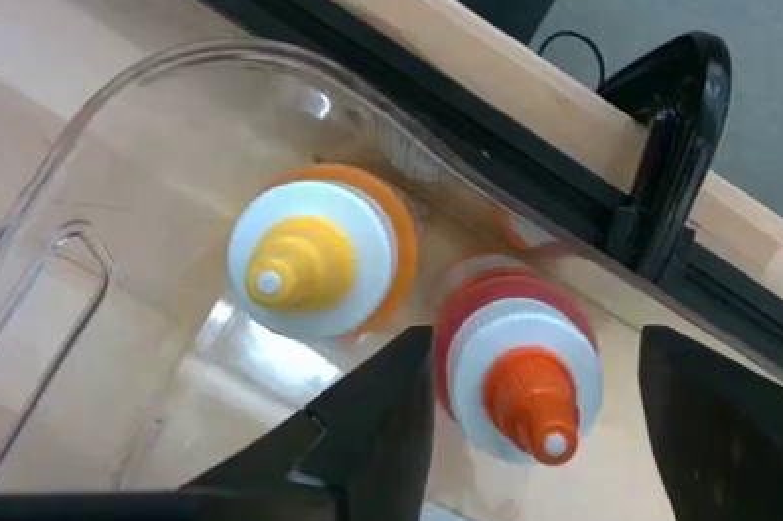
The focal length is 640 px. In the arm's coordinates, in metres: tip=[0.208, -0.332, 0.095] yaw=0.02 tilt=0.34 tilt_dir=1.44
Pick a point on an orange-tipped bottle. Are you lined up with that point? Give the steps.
Orange-tipped bottle: pixel (519, 373)
Spot straight below the gripper: (550, 361)
Gap right in the image ≈ -0.006 m
Gap up in the image ≈ 0.000 m
Image right, in the arm's axes = (cos(yaw), sin(yaw)) = (cos(0.02), sin(0.02)) = (1.000, 0.020)
Image up, in the arm's axes = (-sin(yaw), cos(yaw)) = (-0.020, 1.000)
Move = gap right × image right + gap up × image up = -0.006 × (1.000, 0.020) + 0.000 × (-0.020, 1.000) = (-0.006, 0.000) m
Target = tip + move = (0.208, -0.332) + (-0.006, 0.000) = (0.202, -0.332) m
Length of the move = √((-0.006)² + 0.000²) = 0.006 m
Lined up (within 0.02 m)? 0.006 < 0.02, so yes
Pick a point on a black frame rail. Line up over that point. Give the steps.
Black frame rail: pixel (456, 117)
Spot straight below the gripper: (550, 361)
Gap right in the image ≈ -0.016 m
Gap up in the image ≈ 0.057 m
Image right, in the arm's axes = (cos(yaw), sin(yaw)) = (cos(0.02), sin(0.02)) = (1.000, 0.020)
Image up, in the arm's axes = (-sin(yaw), cos(yaw)) = (-0.020, 1.000)
Move = gap right × image right + gap up × image up = -0.016 × (1.000, 0.020) + 0.057 × (-0.020, 1.000) = (-0.017, 0.057) m
Target = tip + move = (0.208, -0.332) + (-0.017, 0.057) = (0.191, -0.275) m
Length of the move = √((-0.017)² + 0.057²) = 0.059 m
Lined up already (within 0.02 m)? 0.059 ≥ 0.02, so no
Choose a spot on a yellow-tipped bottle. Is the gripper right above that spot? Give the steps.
Yellow-tipped bottle: pixel (312, 263)
Spot straight below the gripper: (550, 361)
Gap right in the image ≈ -0.038 m
Gap up in the image ≈ 0.018 m
Image right, in the arm's axes = (cos(yaw), sin(yaw)) = (cos(0.02), sin(0.02)) = (1.000, 0.020)
Image up, in the arm's axes = (-sin(yaw), cos(yaw)) = (-0.020, 1.000)
Move = gap right × image right + gap up × image up = -0.038 × (1.000, 0.020) + 0.018 × (-0.020, 1.000) = (-0.038, 0.017) m
Target = tip + move = (0.208, -0.332) + (-0.038, 0.017) = (0.170, -0.315) m
Length of the move = √((-0.038)² + 0.017²) = 0.042 m
Lined up (within 0.02 m)? 0.042 ≥ 0.02, so no
